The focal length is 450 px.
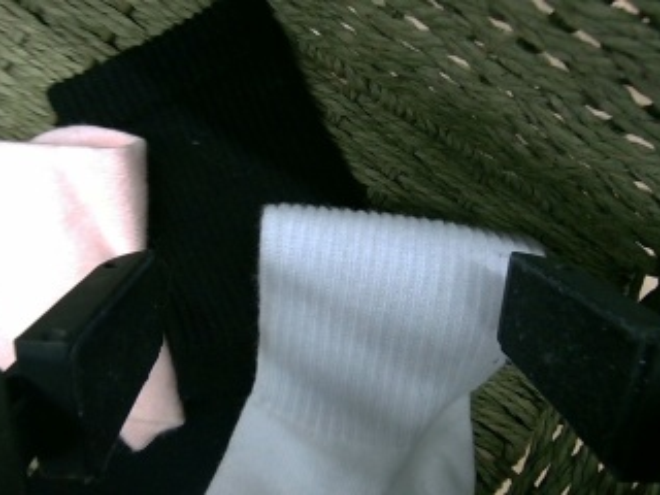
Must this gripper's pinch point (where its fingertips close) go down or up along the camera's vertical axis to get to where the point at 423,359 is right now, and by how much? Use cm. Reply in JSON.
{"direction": "down", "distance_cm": 2.2}

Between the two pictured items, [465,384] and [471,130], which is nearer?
[465,384]

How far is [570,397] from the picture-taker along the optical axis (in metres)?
0.077

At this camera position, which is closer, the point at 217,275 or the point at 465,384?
the point at 465,384

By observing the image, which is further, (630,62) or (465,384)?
(465,384)

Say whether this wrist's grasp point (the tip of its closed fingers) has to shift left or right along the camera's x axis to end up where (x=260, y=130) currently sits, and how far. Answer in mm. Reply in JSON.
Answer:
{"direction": "left", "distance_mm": 20}

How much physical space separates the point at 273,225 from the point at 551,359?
0.215 feet

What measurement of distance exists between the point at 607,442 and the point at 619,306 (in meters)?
0.020

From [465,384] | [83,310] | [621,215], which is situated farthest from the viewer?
[621,215]

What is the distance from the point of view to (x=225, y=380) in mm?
135

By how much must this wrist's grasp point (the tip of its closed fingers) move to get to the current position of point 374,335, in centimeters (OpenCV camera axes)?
(1.2, 1.6, 0.2)

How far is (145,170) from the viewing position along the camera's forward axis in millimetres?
127

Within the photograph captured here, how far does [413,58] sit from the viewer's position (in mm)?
117

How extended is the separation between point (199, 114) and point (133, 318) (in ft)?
0.249

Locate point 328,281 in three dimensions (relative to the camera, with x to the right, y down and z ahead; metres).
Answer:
(-0.001, 0.008, 0.112)

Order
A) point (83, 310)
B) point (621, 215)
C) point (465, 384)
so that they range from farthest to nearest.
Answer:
point (621, 215) > point (465, 384) > point (83, 310)

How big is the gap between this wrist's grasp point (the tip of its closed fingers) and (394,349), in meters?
0.026

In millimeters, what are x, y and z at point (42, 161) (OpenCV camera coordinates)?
(-80, -24, 117)

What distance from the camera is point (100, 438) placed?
2.66 inches

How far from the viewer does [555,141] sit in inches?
4.53

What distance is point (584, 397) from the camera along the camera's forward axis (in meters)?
0.074

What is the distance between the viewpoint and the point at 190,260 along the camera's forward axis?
0.135 meters

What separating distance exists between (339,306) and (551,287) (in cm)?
4.9

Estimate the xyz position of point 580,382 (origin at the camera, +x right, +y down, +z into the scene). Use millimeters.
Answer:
(40, 22, 75)

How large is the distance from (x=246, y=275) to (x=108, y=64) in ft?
0.247

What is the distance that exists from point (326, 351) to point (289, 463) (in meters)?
0.035

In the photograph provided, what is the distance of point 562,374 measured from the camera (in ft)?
0.260
